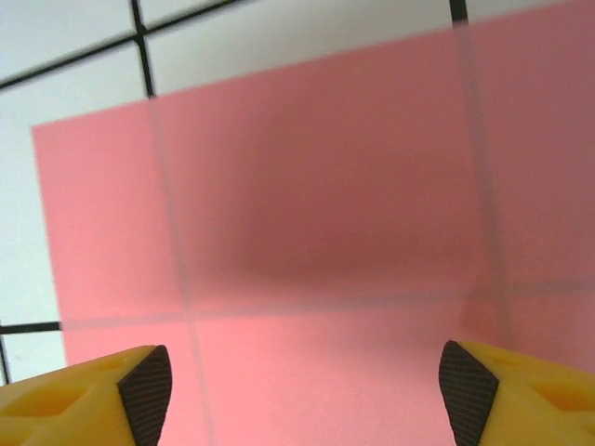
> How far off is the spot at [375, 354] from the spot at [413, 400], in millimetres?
~18 millimetres
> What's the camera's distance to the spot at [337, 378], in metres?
~0.117 metres
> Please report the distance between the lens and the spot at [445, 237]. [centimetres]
~10.4 centimetres
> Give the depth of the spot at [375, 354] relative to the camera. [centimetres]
~11.3 centimetres
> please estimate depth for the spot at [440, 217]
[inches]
~4.1 inches
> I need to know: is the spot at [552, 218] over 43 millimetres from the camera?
yes
